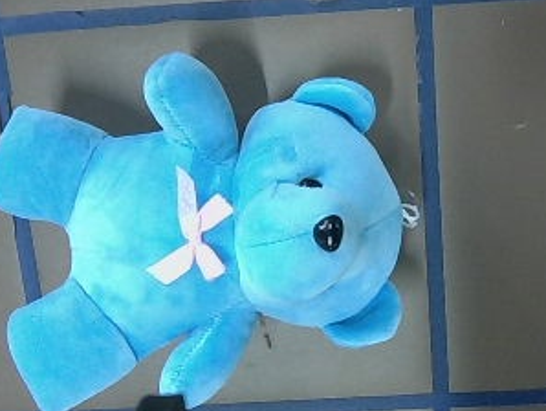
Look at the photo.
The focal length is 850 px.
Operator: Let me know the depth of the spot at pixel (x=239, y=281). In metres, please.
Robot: 0.44 metres
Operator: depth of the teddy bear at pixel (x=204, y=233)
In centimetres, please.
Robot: 43 centimetres
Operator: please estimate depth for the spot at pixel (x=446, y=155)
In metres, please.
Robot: 0.46 metres
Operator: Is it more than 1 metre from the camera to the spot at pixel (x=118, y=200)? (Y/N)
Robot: N
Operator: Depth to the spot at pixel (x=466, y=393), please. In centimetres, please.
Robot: 48 centimetres
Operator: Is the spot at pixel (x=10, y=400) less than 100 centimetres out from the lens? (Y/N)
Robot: Y
